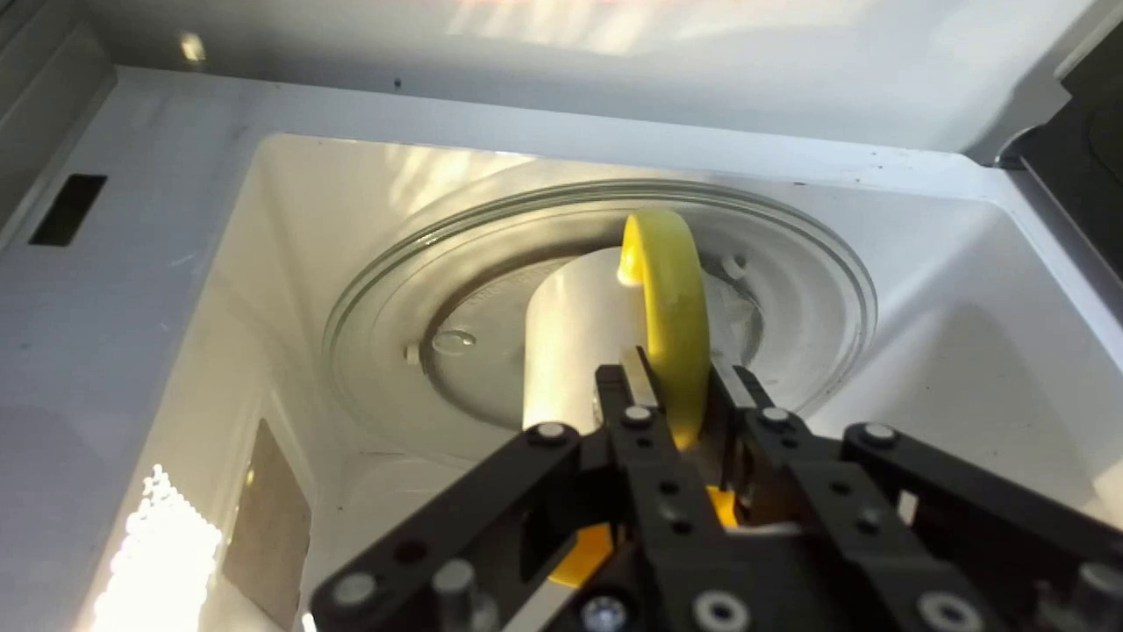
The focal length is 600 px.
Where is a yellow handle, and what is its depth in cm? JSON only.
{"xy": [661, 266], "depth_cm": 16.1}
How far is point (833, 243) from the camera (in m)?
0.236
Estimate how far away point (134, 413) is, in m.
0.135
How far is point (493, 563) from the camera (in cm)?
9.6
